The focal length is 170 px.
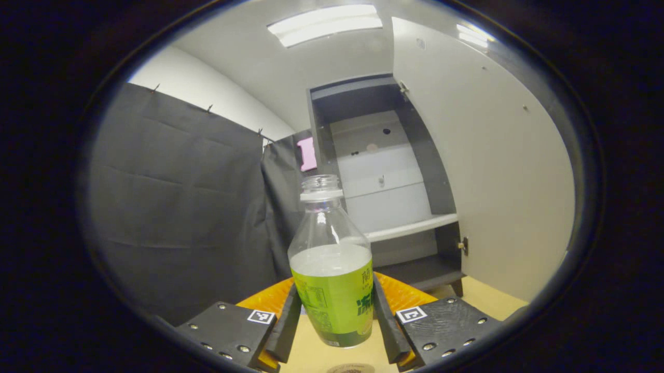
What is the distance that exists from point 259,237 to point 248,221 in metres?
0.15

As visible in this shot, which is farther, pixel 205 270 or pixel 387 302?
pixel 205 270

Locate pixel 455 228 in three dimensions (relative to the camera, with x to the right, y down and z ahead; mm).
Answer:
(402, 145, 411)

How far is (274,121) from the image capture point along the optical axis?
2.39m

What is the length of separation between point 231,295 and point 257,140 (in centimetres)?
151.6

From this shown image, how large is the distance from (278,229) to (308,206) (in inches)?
45.08

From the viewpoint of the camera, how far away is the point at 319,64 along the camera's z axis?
1.61 metres

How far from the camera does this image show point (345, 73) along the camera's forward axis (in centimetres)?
181.1

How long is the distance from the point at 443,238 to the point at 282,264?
40.57 inches

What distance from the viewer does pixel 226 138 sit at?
111.3 cm

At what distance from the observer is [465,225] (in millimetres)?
338

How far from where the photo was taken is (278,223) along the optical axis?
1.16 metres

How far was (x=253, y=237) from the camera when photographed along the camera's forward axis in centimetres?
103.5

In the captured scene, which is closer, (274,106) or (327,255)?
(327,255)

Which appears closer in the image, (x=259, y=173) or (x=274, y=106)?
(x=259, y=173)

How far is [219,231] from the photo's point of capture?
0.84 metres

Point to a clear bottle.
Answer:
(332, 269)

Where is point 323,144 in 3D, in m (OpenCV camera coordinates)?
(-0.024, -0.187, 0.594)
